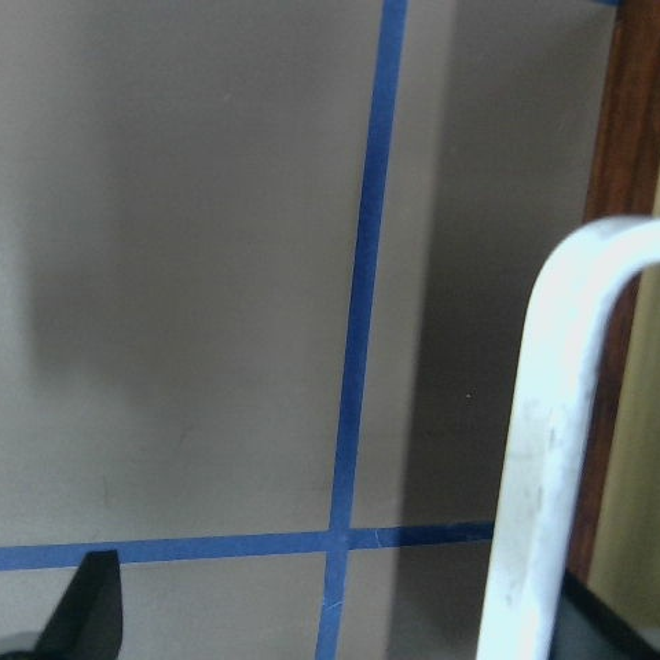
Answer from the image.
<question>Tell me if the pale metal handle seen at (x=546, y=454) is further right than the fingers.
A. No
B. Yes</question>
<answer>B</answer>
